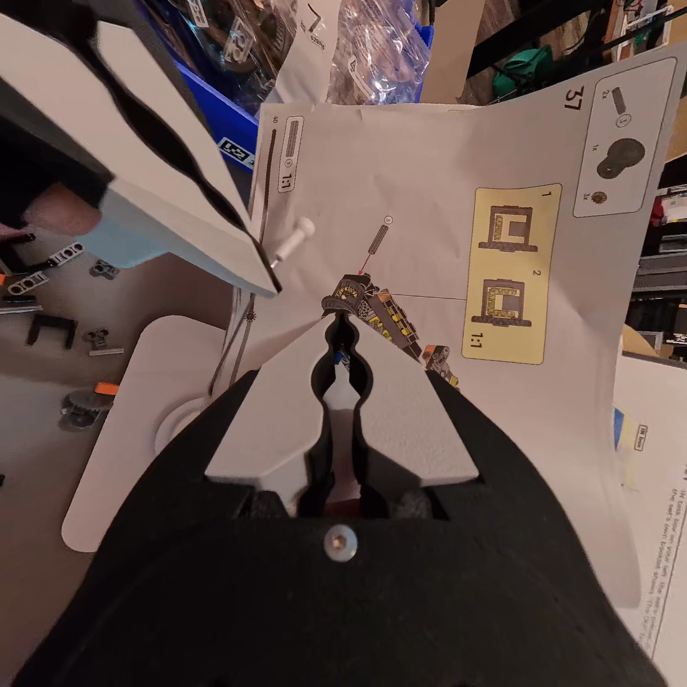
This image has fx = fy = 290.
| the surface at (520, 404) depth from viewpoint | 13.4 centimetres. |
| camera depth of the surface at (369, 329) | 11.7 centimetres. |
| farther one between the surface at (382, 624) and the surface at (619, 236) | The surface at (619, 236). |
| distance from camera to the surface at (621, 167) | 12.8 centimetres. |
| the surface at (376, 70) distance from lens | 27.1 centimetres. |
